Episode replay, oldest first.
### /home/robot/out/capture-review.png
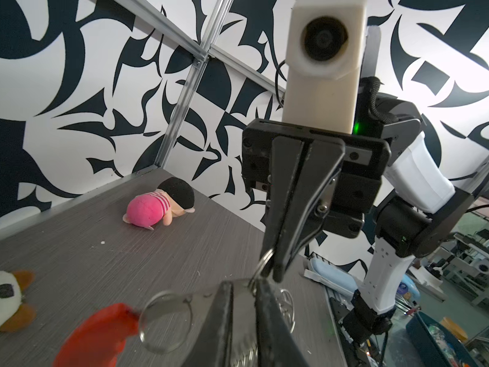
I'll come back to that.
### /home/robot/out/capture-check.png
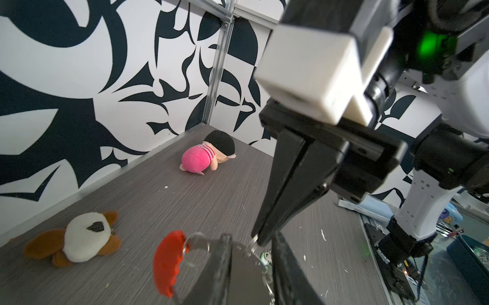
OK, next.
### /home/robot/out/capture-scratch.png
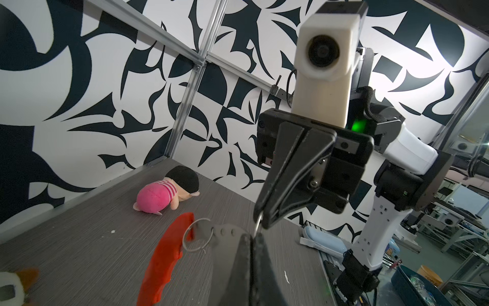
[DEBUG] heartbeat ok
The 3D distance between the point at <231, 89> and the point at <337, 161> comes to 66.9 cm.
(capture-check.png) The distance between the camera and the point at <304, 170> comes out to 11.4 cm.
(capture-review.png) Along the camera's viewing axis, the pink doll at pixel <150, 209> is 48.4 cm out.
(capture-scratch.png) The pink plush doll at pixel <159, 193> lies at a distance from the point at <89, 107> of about 23.9 cm.
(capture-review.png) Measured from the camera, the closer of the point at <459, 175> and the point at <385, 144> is the point at <385, 144>.
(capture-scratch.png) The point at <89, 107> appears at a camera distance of 37.9 cm.
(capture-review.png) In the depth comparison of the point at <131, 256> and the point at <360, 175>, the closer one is the point at <360, 175>.
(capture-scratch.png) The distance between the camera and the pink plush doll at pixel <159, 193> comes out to 45.4 cm.
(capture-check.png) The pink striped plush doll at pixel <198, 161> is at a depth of 49.0 cm.
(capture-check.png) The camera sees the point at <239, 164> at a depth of 64.3 cm.
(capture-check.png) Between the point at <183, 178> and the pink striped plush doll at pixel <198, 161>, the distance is 6.5 cm.
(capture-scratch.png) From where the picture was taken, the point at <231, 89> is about 75.1 cm away.
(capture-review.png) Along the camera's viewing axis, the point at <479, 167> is 70.7 cm out.
